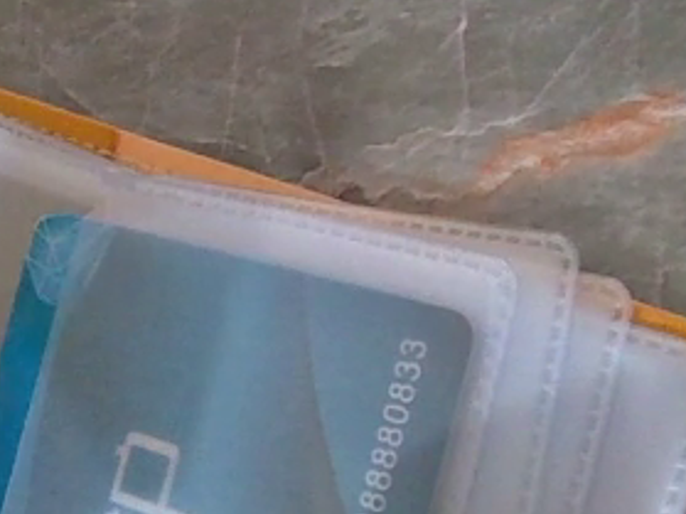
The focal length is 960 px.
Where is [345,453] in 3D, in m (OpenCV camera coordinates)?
(0.000, 0.020, 0.095)

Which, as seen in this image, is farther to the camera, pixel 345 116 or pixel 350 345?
pixel 345 116

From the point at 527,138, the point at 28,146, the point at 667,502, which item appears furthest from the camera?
the point at 28,146

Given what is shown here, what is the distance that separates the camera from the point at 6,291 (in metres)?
0.127

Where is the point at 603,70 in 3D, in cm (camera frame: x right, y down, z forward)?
(2.7, -2.0, 10.1)

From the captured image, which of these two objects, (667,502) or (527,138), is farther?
(527,138)

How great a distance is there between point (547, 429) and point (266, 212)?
37 millimetres

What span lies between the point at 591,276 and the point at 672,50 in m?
0.025

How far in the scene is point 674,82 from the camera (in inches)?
3.83

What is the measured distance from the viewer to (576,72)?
103 mm

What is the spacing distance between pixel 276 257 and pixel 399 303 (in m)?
0.015

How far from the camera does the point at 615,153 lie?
0.324 feet

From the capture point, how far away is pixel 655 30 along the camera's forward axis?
0.326ft

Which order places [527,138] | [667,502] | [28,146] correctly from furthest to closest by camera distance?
1. [28,146]
2. [527,138]
3. [667,502]

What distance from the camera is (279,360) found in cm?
9.9

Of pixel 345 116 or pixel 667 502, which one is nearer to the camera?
pixel 667 502

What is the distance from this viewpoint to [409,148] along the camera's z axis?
0.366ft

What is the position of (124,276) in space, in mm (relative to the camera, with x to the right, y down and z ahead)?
(-24, 2, 107)

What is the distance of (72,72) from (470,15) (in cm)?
6.3

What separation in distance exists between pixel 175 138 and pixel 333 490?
0.187 ft

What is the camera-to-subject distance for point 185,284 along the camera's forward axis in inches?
4.12

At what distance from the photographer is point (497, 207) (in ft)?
0.342
